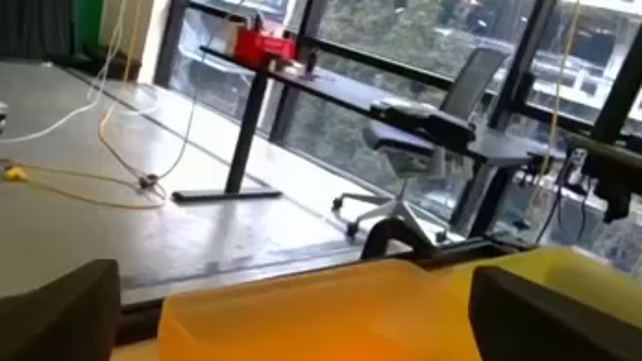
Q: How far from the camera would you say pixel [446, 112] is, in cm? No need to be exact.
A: 236 cm
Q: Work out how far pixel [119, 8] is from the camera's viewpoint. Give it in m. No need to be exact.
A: 4.80 m
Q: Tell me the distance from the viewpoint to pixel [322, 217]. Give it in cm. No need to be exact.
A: 332 cm
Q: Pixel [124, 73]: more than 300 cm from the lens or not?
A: yes
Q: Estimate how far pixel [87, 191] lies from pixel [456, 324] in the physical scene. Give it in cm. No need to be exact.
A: 248 cm
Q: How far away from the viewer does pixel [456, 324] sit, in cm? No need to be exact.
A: 48 cm
